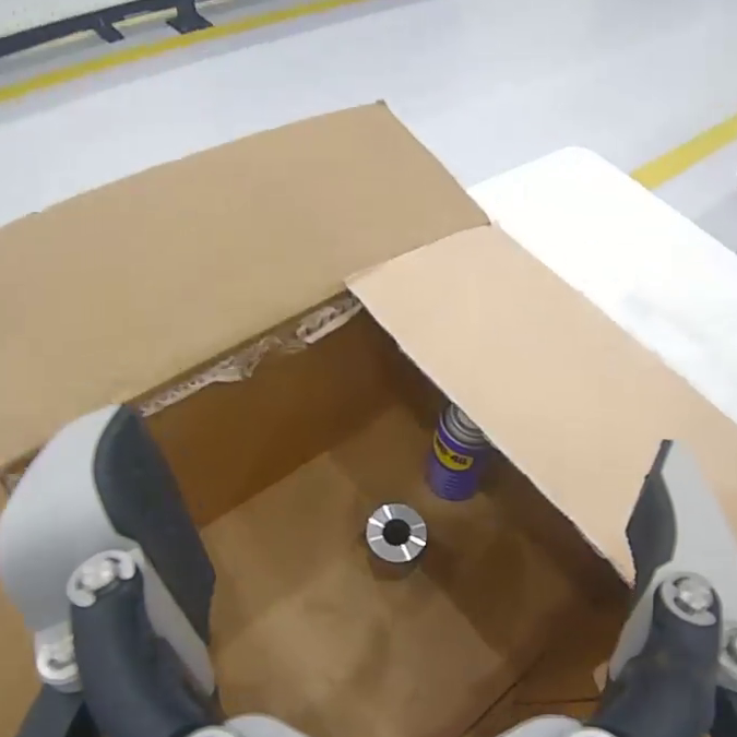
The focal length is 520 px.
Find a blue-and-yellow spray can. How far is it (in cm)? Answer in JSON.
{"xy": [459, 455], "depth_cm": 33.3}
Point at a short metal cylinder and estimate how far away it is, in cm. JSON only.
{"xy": [396, 534], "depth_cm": 34.3}
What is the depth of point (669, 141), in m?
1.80
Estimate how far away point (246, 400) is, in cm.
30.0
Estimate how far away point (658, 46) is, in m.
2.20
